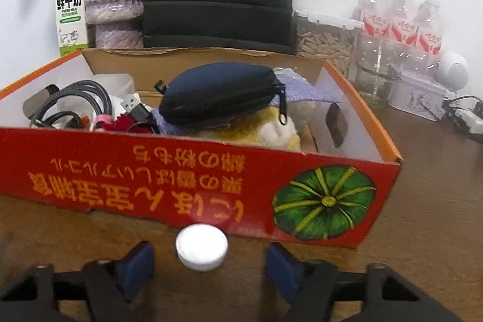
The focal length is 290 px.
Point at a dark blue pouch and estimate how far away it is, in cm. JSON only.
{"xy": [213, 93], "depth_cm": 14.6}
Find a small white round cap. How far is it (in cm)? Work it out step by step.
Pixel: (202, 244)
Edge pixels: (176, 247), (227, 247)
Span in the image = 227 − 176 = 51 px
Physical span ≈ 3.0 cm
Distance from the camera = focal length × physical span ÷ span in the image = 290 × 3.0 ÷ 51 = 17.1 cm
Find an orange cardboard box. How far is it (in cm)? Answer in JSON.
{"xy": [326, 192], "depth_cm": 14.9}
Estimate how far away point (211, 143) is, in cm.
14.0
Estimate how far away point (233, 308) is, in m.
0.14
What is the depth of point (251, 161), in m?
0.14
